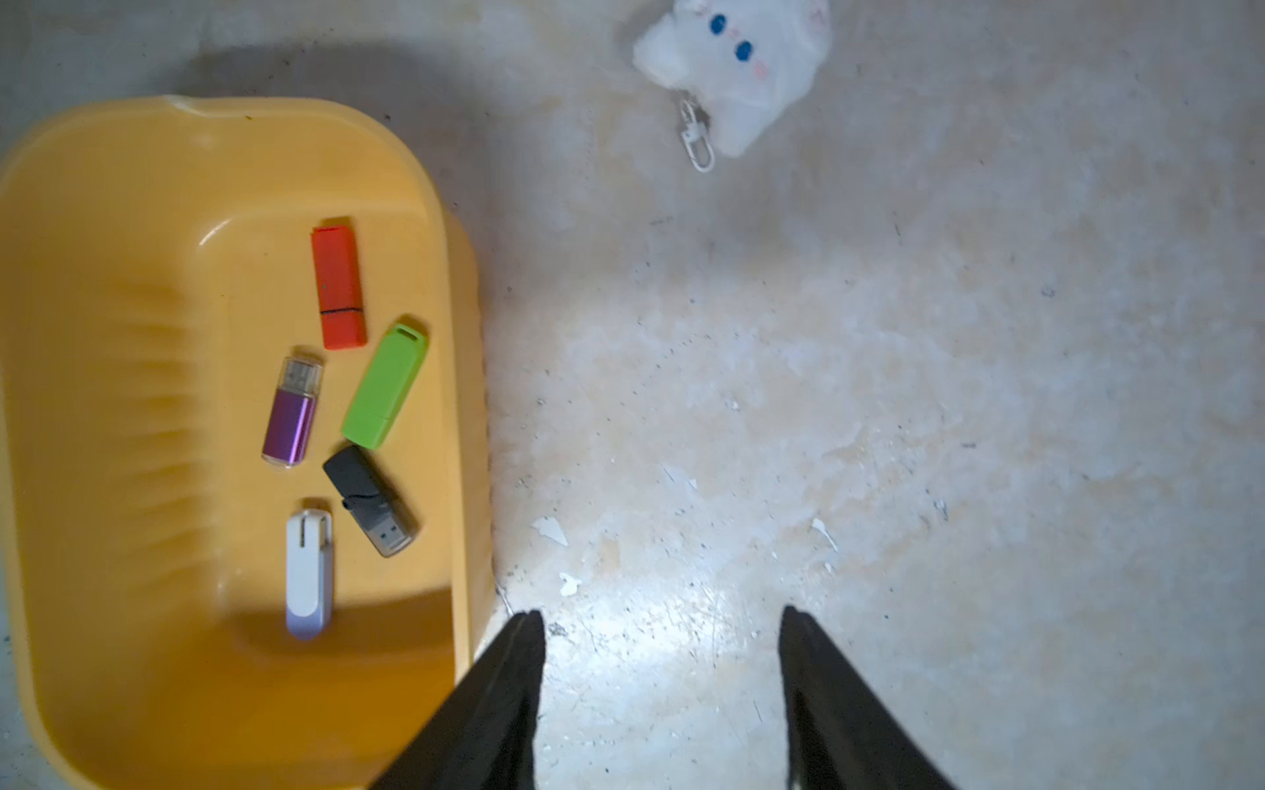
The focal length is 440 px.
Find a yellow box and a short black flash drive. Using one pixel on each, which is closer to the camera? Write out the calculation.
Yellow box: pixel (165, 201), depth: about 19.2 cm
Short black flash drive: pixel (371, 503), depth: about 21.9 cm
Compare the depths: 19.2 < 21.9
Closer to the camera: yellow box
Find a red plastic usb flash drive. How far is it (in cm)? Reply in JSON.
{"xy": [340, 297], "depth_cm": 21.8}
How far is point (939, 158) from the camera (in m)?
0.23
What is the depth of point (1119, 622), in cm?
24.5
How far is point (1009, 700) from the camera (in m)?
0.24
